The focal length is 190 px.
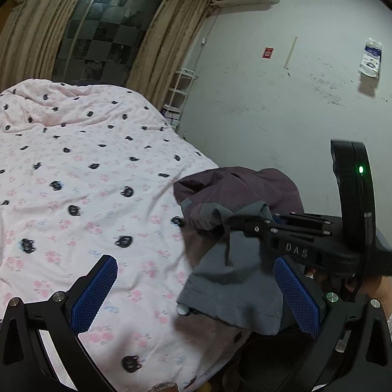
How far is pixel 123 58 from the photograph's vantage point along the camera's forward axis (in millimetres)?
1558

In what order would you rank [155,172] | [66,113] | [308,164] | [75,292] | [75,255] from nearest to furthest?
[75,292], [75,255], [155,172], [66,113], [308,164]

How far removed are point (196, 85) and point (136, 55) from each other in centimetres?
81.6

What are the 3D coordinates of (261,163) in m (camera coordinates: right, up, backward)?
(0.526, 0.263, -1.419)

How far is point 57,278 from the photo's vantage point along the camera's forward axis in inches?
7.21

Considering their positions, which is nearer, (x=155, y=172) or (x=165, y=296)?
(x=165, y=296)

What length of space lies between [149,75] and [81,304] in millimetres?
2297

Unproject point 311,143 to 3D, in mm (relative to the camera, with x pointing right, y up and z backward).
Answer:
(810, 375, -1078)

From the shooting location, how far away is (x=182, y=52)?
171.6cm

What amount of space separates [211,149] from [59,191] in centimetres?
163.0

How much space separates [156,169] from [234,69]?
1.56 meters

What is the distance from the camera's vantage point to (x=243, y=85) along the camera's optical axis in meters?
1.43

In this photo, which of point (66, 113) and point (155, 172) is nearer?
point (155, 172)

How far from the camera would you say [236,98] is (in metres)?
1.51

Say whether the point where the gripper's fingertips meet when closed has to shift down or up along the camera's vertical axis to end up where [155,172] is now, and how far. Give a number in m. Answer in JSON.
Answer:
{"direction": "up", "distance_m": 0.109}

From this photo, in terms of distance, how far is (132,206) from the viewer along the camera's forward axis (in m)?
0.36

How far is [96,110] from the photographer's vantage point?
685 millimetres

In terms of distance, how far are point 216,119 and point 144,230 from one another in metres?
1.65

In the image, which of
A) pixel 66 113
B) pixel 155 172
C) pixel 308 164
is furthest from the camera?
pixel 308 164

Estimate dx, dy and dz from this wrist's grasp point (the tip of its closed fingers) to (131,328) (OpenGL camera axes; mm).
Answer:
(-78, -123, -46)

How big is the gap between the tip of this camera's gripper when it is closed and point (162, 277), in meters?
0.17

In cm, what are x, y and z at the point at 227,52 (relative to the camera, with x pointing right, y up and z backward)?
(33.3, 151.8, -149.5)

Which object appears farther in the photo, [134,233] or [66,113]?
[66,113]

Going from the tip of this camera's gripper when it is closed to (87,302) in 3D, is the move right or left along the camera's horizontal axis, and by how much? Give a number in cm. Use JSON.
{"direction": "left", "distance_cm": 5.1}

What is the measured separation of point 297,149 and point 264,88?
1.956 feet

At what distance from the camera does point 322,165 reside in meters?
1.04

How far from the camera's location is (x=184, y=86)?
76.71 inches
